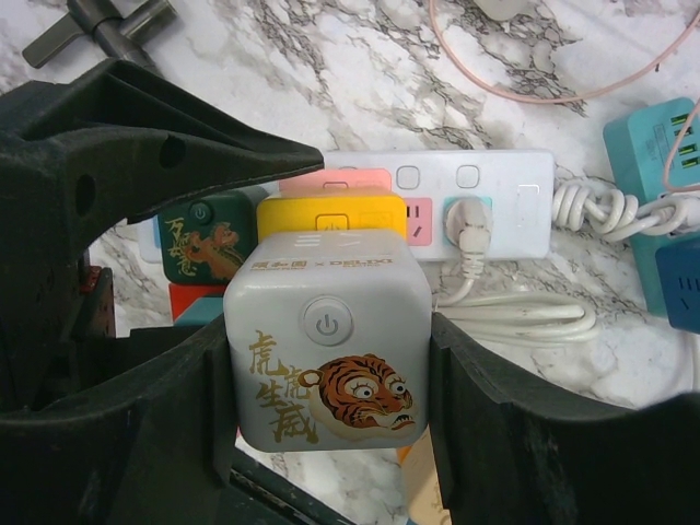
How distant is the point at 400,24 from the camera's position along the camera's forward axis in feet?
1.081

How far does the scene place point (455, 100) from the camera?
0.332 metres

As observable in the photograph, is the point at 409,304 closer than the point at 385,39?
Yes

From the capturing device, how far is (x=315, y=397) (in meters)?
0.118

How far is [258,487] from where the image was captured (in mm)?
361

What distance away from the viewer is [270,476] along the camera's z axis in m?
0.359

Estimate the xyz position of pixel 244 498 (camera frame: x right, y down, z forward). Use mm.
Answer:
(-92, 197, 359)

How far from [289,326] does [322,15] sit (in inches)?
11.90

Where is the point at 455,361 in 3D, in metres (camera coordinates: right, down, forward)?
(0.024, 0.023, 0.102)

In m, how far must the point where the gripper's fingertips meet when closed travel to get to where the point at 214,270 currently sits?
0.133

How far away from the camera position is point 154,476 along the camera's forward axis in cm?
7.7

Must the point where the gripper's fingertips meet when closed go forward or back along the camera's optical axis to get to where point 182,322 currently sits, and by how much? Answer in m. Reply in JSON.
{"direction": "forward", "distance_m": 0.072}

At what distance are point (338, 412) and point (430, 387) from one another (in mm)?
29

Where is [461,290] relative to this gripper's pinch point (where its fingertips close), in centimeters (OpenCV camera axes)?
(7.8, -0.2, 13.9)

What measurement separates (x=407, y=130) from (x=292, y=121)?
0.296 ft

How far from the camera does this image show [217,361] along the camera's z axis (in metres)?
0.111

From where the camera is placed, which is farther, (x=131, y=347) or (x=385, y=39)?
(x=385, y=39)

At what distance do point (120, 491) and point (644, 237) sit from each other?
0.353m

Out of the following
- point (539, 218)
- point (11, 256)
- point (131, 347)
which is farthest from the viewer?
point (539, 218)

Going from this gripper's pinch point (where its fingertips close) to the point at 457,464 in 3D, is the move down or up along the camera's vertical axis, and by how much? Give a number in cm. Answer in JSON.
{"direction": "down", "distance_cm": 2.9}

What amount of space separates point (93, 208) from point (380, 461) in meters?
0.328

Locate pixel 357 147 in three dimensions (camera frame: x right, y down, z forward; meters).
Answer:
(0.003, -0.092, 0.336)

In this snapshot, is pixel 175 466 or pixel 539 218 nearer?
pixel 175 466

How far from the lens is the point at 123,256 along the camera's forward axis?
0.347 meters

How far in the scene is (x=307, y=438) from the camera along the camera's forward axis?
12.2 cm

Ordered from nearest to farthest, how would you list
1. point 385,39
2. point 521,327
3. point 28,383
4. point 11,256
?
point 11,256 < point 28,383 < point 521,327 < point 385,39

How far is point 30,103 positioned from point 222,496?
359mm
